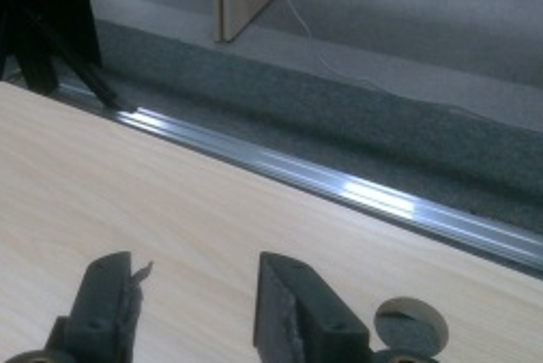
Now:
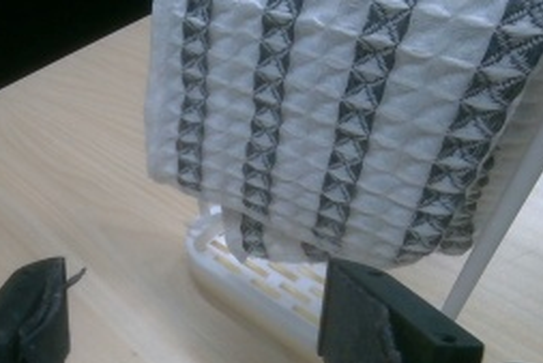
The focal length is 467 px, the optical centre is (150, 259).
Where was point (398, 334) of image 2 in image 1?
on the gripper
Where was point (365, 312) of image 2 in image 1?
on the gripper
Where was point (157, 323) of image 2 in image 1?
out of view
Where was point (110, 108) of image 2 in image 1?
out of view
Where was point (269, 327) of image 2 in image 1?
out of view
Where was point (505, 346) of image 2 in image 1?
out of view
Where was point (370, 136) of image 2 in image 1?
out of view
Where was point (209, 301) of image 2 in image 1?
out of view
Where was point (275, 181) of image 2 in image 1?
out of view
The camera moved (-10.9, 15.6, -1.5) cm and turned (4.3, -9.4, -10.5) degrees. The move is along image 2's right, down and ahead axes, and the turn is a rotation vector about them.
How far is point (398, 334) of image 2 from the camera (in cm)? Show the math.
Match in image 1: it moves with the camera, so can't triangulate
Estimated depth ≈ 7.5 cm
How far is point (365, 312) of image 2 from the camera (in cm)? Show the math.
Match in image 1: it moves with the camera, so can't triangulate
Estimated depth ≈ 8.4 cm
